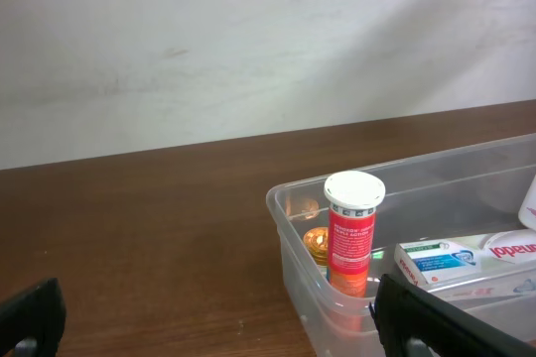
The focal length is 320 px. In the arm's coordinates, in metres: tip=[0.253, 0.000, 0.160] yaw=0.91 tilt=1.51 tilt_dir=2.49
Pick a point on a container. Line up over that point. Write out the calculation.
Container: pixel (456, 188)
Where the gripper would land: below the picture
Error right in the picture ≈ 0.225 m
Error up in the picture ≈ 0.211 m
Picture right, in the arm's axes = (cos(yaw), sin(yaw)) = (cos(0.91), sin(0.91)) = (0.614, 0.790)
Picture up, in the arm's axes = (-sin(yaw), cos(yaw)) = (-0.790, 0.614)
Move = error right × picture right + error up × picture up = 0.225 × (0.614, 0.790) + 0.211 × (-0.790, 0.614) = (-0.029, 0.307) m
New position = tip + move = (0.253, 0.000) + (-0.029, 0.307) = (0.224, 0.307) m
Length of the move = √((-0.029)² + 0.307²) = 0.308 m
Lined up to begin with (within 0.02 m)? 0.308 ≥ 0.02, so no
